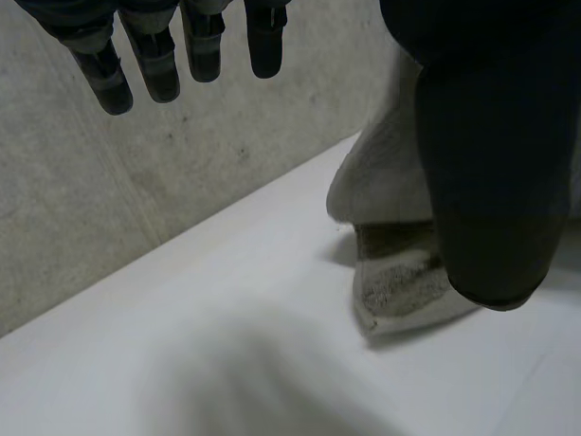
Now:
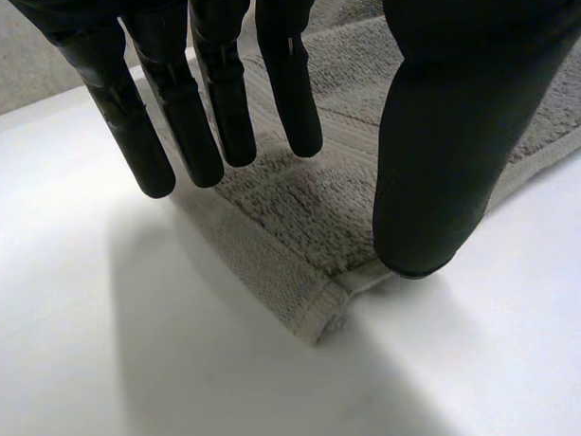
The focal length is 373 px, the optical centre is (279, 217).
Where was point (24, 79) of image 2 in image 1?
out of view
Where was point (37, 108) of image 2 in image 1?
out of view
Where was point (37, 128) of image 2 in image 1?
out of view
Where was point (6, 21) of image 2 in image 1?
out of view
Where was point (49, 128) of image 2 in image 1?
out of view
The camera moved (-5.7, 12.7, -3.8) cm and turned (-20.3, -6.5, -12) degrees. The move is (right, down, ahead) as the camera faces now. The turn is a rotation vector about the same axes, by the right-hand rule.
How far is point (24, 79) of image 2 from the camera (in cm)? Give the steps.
Same point in image 1: out of view, so can't triangulate
Estimated depth ≈ 54.4 cm
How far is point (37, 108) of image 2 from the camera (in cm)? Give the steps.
Same point in image 1: out of view, so can't triangulate
Estimated depth ≈ 51.3 cm
